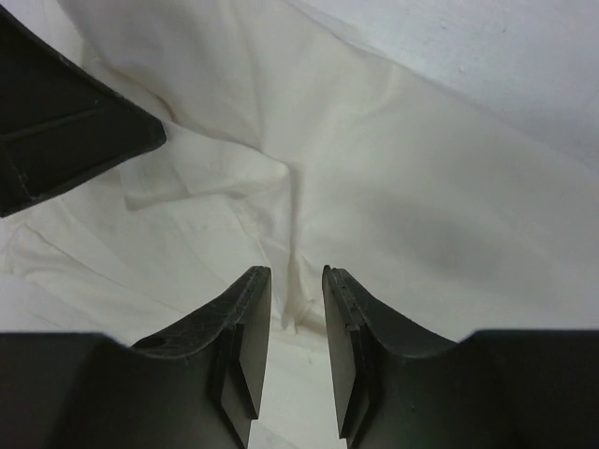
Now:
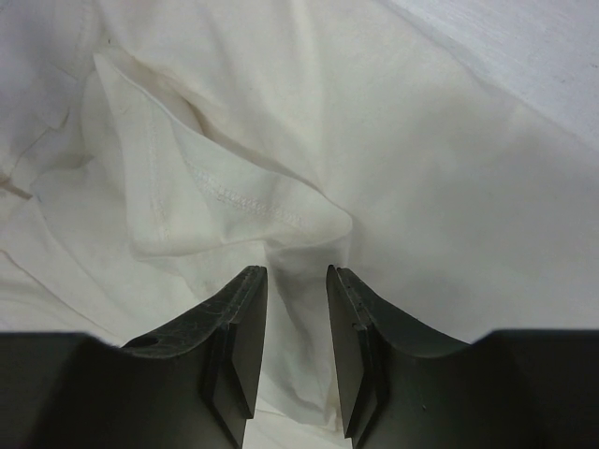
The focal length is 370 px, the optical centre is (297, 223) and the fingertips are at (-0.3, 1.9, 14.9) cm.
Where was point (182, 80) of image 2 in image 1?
[149, 77]
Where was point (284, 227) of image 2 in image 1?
[235, 178]
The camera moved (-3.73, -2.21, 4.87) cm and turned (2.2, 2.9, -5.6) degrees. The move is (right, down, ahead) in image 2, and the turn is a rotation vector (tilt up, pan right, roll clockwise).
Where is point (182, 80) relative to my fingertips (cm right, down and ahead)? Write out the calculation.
Match in image 1: (149, 77)
Lens distortion: small
Without the rotation = (149, 77) rotated by (-2.2, -2.9, 5.6) degrees = (144, 76)
Shift in x = 144 - 182 = -38 px
Pixels from centre = 144 - 297 = -153 px
Depth = (focal length · move right - pixels from centre · move ahead) / shift = (370 · (-3.73) - (-153) · 4.87) / (-38) = (-1380.1 - (-745.11)) / (-38) = -634.99 / (-38) = 16.7 cm
Right of the camera = (x - centre x) · depth / focal length = (182 - 297) · 16.7 / 370 = -5.2 cm
Down from the camera = (y - centre y) · depth / focal length = (80 - 223) · 16.7 / 370 = -6.5 cm
Offset = (right, down, depth) - fingertips = (-5.2, -6.5, 16.7) - (-0.3, 1.9, 14.9) = (-4.9, -8.4, 1.8) cm
If I closed now, would that point be between the fingertips? no
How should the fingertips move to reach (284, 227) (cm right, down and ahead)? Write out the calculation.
Match in image 1: (235, 178)
Lens distortion: small
Without the rotation = (235, 178) rotated by (-2.2, -2.9, 5.6) degrees = (220, 185)
Shift in x = 220 - 284 = -64 px
Pixels from centre = 220 - 297 = -77 px
Depth = (focal length · move right - pixels from centre · move ahead) / shift = (370 · (-3.73) - (-77) · 4.87) / (-64) = (-1380.1 - (-374.99)) / (-64) = -1005.11 / (-64) = 15.7 cm
Right of the camera = (x - centre x) · depth / focal length = (284 - 297) · 15.7 / 370 = -0.6 cm
Down from the camera = (y - centre y) · depth / focal length = (227 - 223) · 15.7 / 370 = 0.2 cm
Offset = (right, down, depth) - fingertips = (-0.6, 0.2, 15.7) - (-0.3, 1.9, 14.9) = (-0.3, -1.7, 0.8) cm
If I closed now, would that point be between the fingertips? no
